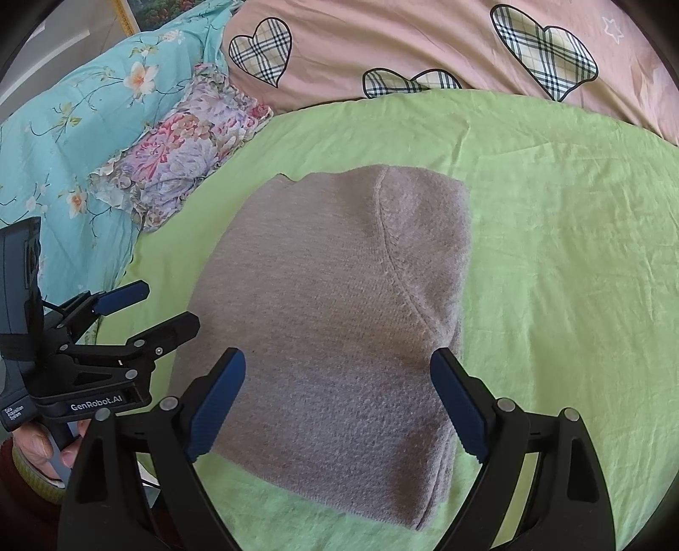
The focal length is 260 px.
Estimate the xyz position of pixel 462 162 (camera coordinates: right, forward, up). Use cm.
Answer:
(16.1, 28.6, 15.3)

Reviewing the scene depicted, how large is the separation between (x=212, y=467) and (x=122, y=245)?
519 mm

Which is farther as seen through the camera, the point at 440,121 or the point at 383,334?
the point at 440,121

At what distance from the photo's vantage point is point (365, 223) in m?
0.208

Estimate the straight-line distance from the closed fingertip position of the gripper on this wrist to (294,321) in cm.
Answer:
4.4

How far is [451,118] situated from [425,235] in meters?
0.294

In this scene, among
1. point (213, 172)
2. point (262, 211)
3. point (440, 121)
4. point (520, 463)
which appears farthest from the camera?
point (213, 172)

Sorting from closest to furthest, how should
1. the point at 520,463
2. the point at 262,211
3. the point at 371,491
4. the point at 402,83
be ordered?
1. the point at 520,463
2. the point at 371,491
3. the point at 262,211
4. the point at 402,83

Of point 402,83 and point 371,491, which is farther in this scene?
point 402,83

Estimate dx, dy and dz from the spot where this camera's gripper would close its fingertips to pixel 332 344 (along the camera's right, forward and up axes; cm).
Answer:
(-0.4, 1.8, 0.0)

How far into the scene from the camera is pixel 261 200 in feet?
0.869

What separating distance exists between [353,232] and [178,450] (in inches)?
7.39

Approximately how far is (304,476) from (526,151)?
1.419ft

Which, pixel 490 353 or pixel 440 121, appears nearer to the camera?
pixel 490 353

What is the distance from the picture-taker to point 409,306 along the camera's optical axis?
6.09 inches

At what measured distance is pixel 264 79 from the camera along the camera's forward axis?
0.484 m

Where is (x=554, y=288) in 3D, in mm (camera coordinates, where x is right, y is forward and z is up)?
(190, 171, -7)

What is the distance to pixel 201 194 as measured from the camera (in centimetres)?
49.2

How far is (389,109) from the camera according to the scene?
1.315 feet

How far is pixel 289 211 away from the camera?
0.238 m

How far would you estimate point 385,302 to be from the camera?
0.159 meters

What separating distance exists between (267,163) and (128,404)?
1.468 ft

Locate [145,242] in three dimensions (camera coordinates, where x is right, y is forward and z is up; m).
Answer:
(-0.417, 0.454, 0.084)

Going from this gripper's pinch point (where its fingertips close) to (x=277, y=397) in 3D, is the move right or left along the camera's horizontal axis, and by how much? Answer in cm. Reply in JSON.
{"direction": "left", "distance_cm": 3.8}

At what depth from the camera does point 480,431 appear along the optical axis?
0.062 metres

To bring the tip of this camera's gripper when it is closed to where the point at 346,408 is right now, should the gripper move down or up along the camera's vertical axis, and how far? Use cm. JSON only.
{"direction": "down", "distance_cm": 3.4}

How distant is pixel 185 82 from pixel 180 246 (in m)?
0.484
